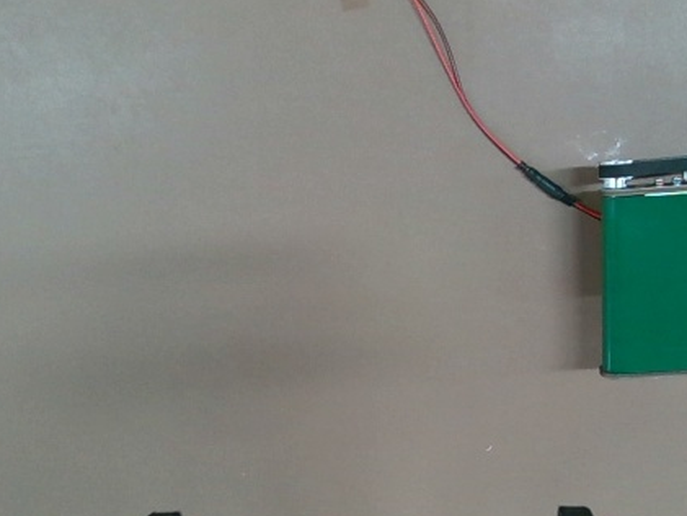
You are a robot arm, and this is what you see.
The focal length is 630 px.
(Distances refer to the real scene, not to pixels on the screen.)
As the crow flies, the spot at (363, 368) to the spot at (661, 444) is 30.3 cm.
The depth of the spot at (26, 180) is 61.3 cm.
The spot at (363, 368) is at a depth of 60.7 cm.
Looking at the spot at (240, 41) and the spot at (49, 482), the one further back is the spot at (49, 482).
